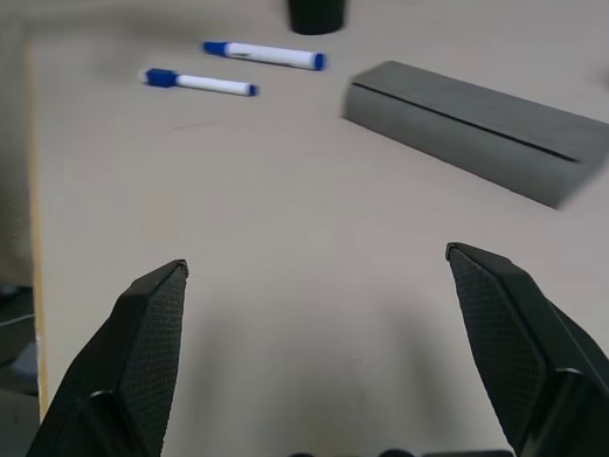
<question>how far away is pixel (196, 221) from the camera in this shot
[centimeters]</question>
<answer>25.9 cm, roughly.</answer>
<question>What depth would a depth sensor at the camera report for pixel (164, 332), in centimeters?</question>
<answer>Roughly 10.6 cm.</answer>
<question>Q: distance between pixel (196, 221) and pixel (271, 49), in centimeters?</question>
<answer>Somewhere around 23.6 cm.</answer>
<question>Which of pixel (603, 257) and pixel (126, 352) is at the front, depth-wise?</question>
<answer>The closer one is pixel (126, 352).</answer>
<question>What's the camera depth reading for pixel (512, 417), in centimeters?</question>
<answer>Around 9.1 cm.</answer>
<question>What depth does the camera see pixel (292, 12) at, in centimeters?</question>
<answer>Looks like 48.8 cm.</answer>
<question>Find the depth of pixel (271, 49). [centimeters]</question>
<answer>Close to 42.9 cm.</answer>
